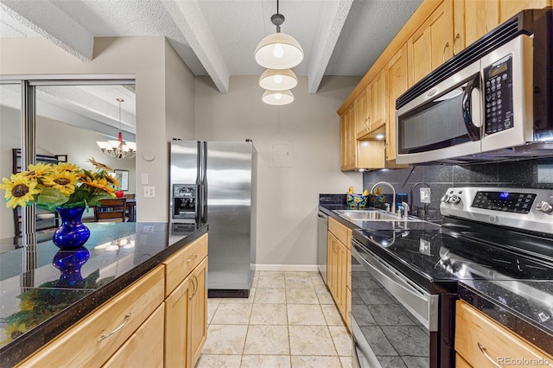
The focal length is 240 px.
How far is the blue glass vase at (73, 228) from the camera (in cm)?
103.8
